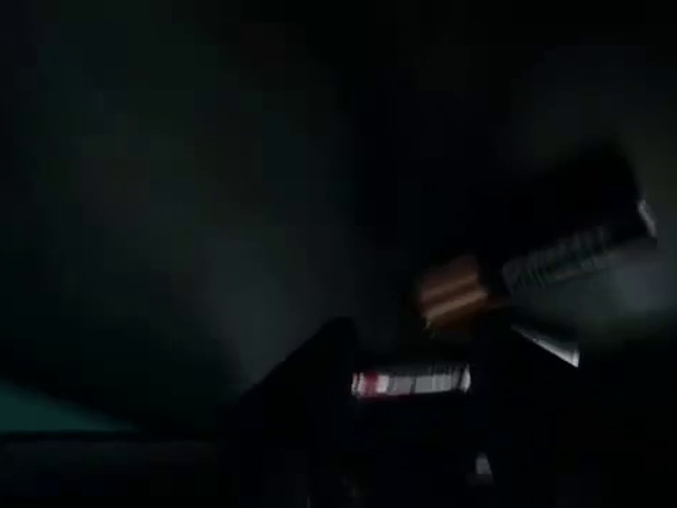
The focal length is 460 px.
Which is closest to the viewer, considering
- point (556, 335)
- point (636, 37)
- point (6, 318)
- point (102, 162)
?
point (636, 37)

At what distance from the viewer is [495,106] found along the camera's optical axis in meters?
0.08

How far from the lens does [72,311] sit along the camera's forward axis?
148 millimetres

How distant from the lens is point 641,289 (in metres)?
0.10

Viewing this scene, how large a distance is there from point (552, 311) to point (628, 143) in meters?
0.05

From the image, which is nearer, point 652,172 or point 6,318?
point 652,172

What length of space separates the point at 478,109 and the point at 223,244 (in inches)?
2.64

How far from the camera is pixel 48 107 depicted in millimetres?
91

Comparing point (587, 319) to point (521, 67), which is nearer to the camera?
point (521, 67)

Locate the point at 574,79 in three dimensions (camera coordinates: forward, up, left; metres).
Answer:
(0.071, 0.028, -0.037)

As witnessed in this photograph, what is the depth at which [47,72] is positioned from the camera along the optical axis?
0.09m

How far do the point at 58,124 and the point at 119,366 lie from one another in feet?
0.35

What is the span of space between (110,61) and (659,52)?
8.9cm

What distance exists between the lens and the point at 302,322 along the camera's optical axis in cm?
13.4

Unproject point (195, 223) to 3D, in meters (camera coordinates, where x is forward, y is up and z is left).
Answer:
(0.109, 0.007, 0.034)

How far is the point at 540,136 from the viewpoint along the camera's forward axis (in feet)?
0.26

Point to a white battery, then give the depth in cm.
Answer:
(411,380), 14.4 cm

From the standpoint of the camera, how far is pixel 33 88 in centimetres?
8.8
